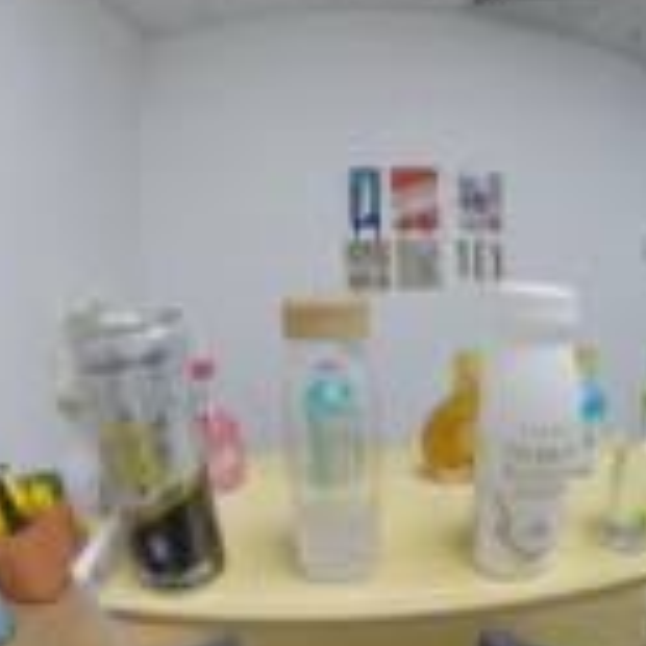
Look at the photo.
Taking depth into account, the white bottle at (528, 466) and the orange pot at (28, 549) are 0.725 metres apart.
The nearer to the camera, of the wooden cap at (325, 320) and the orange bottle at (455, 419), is the wooden cap.
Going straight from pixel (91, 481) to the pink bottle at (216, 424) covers 0.494 metres.
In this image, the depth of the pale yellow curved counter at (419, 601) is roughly 0.188 metres.
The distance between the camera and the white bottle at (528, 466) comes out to 0.184 metres.
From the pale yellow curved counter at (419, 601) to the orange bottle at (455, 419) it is 0.144 metres.
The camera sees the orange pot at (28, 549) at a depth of 0.543 metres.
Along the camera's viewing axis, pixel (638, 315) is 1.966 metres out.
